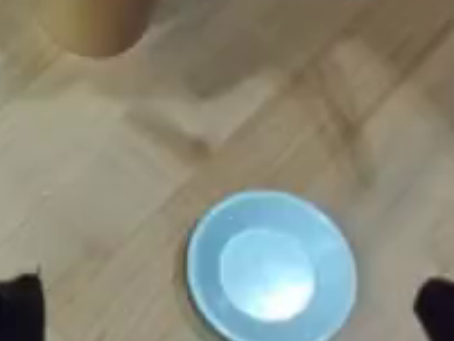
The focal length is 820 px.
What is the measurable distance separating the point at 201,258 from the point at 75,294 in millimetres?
61

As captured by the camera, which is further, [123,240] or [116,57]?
[116,57]

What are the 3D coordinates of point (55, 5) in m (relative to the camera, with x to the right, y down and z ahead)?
(-0.083, -0.080, 0.398)

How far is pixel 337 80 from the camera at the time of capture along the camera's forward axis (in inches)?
17.99

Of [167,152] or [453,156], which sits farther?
[453,156]

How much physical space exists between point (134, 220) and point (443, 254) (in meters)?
0.152

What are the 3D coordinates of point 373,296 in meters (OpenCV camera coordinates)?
(0.068, 0.061, 0.411)

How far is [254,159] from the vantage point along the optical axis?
42.4 centimetres

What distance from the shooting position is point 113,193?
396 mm

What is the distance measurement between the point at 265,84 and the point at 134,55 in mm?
69

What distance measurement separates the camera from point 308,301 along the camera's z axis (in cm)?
39.6

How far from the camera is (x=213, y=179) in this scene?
1.357 ft

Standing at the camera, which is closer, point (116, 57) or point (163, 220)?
point (163, 220)

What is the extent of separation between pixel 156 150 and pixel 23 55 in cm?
8.4

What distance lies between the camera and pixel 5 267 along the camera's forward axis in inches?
14.34

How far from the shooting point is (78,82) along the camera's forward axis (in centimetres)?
41.5

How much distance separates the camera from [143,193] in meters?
0.400
